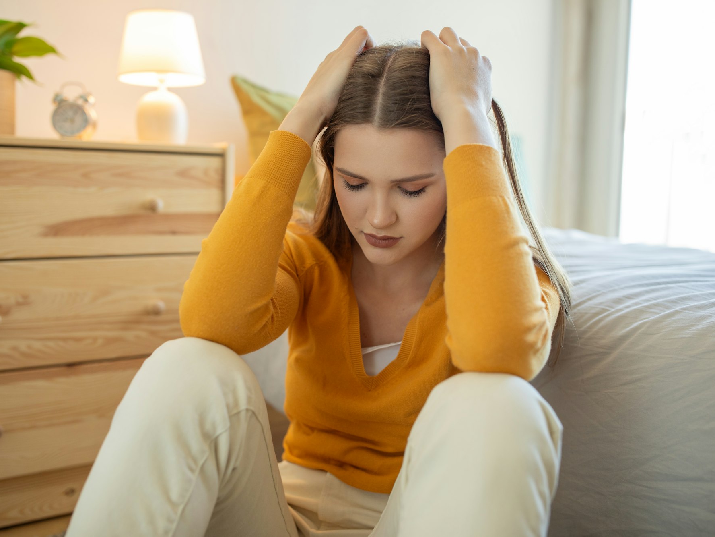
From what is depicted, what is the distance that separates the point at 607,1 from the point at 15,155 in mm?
2713

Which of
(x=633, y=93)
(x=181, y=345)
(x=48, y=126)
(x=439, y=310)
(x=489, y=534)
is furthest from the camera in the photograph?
(x=633, y=93)

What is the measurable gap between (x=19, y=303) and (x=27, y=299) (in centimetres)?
2

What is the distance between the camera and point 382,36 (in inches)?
88.3

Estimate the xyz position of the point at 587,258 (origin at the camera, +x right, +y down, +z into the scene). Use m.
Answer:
(0.48, -0.02, 1.26)

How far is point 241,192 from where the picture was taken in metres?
0.74

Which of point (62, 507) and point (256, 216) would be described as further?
point (62, 507)

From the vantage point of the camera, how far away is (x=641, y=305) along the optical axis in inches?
31.2

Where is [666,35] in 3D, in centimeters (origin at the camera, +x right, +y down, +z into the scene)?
(135, -102, 263)

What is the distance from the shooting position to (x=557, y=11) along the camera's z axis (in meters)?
2.89

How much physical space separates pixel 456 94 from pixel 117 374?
3.14 ft

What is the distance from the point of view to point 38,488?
1226 millimetres

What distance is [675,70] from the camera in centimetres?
259

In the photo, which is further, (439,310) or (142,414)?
(439,310)

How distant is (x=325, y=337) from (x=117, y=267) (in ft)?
2.10

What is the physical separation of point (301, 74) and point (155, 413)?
5.81 feet

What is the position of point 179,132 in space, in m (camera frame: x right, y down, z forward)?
(-0.46, -0.35, 1.52)

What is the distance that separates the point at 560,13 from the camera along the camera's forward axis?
9.50 feet

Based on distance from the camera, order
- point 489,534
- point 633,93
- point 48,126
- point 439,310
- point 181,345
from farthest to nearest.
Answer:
point 633,93 > point 48,126 > point 439,310 > point 181,345 > point 489,534

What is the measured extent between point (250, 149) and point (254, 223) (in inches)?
43.8

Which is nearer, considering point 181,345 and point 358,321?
point 181,345

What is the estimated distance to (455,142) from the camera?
696 mm

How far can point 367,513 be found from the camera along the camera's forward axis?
0.78m
